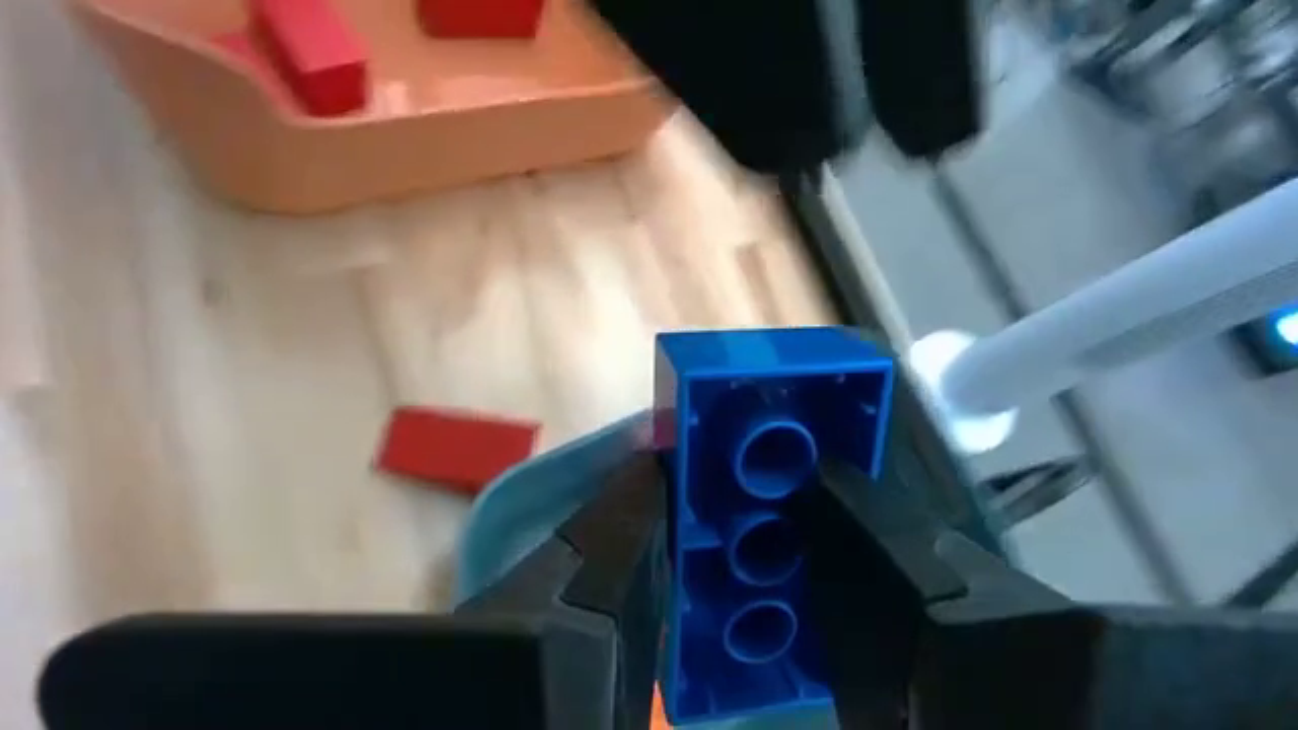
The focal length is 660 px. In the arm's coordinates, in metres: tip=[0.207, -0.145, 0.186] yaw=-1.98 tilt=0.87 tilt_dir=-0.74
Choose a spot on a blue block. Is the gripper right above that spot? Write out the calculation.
Blue block: at (771, 505)
Where the gripper would land: (718, 482)
Offset right in the image: about 0.003 m
Offset up in the image: about -0.006 m
Image right, in the arm's axes = (cos(yaw), sin(yaw)) = (cos(-1.98), sin(-1.98)) = (-0.398, -0.917)
Image up, in the arm's axes = (-sin(yaw), cos(yaw)) = (0.917, -0.398)
Move = offset right * image right + offset up * image up = 0.003 * (-0.398, -0.917) + (-0.006) * (0.917, -0.398) = (-0.007, 0.000) m
New position = tip + move = (0.207, -0.145) + (-0.007, 0.000) = (0.200, -0.145) m
Length of the move = sqrt((-0.007)^2 + 0.000^2) = 0.007 m
Lined up (within 0.02 m)? 0.007 < 0.02, so yes
